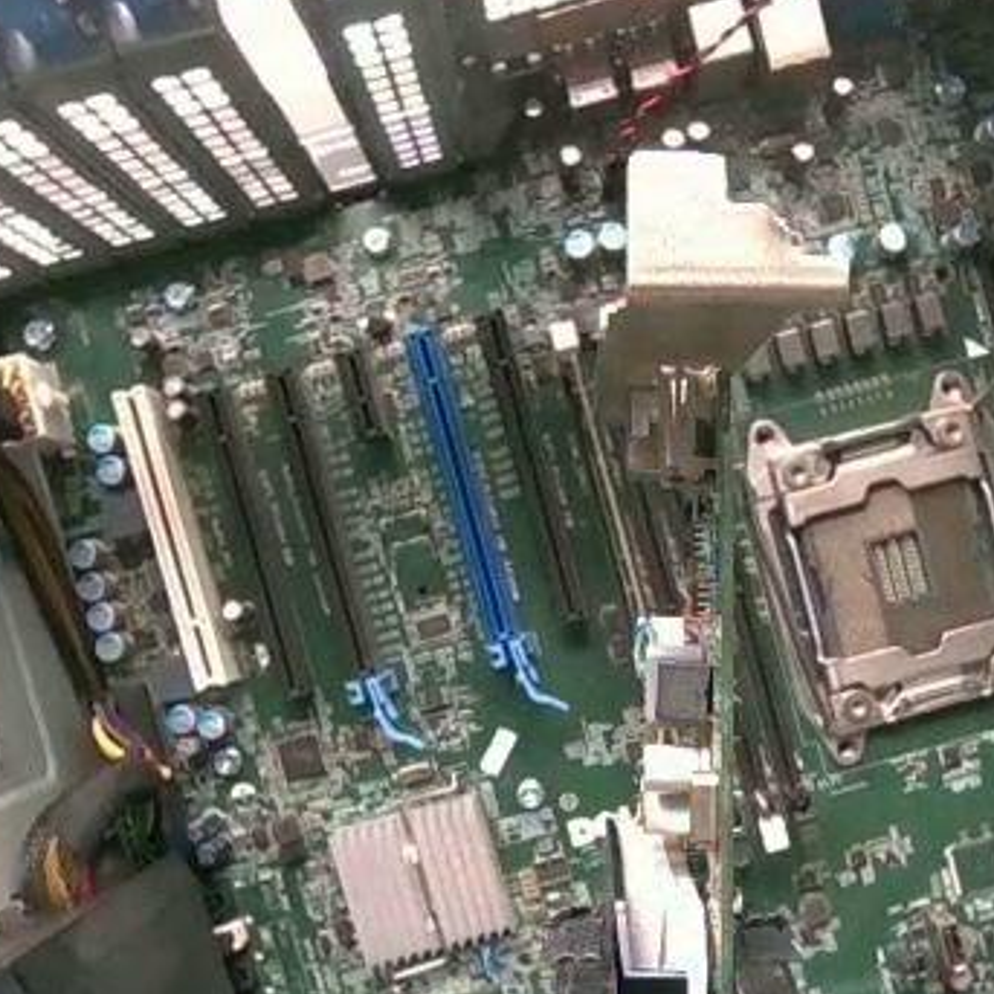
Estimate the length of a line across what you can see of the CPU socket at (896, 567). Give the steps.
Physical size ≈ 8.4 cm
Edge pixels: (859, 429), (936, 709)
Size in the image = √((936 − 859)² + (709 − 429)²) = 290 px
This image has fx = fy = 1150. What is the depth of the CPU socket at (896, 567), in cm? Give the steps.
Distance from the camera = focal length × physical size ÷ size in the image = 1150 × 8.4 ÷ 290 = 33.3 cm
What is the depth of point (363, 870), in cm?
32.4
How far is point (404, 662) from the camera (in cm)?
33.0
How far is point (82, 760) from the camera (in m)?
0.316
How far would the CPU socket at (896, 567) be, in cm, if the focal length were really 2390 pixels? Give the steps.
Distance from the camera = focal length × physical size ÷ size in the image = 2390 × 8.4 ÷ 290 = 69.2 cm
